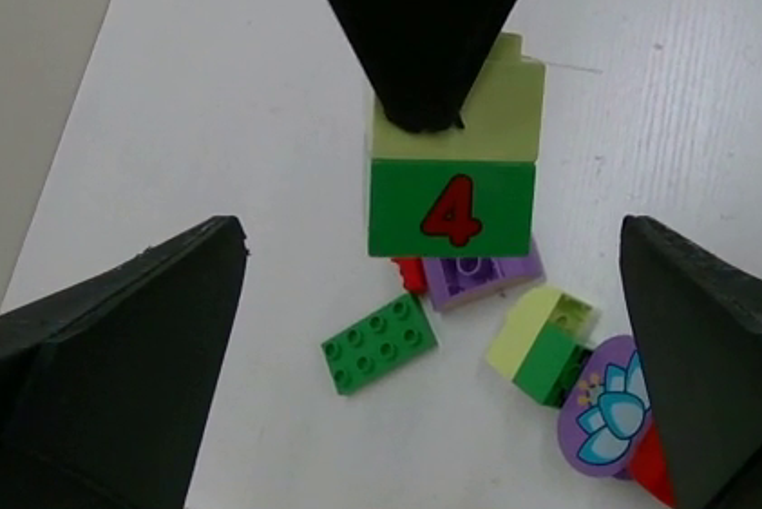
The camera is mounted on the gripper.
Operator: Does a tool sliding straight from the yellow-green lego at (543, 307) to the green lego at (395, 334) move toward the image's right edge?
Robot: no
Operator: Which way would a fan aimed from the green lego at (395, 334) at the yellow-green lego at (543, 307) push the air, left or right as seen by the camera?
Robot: right
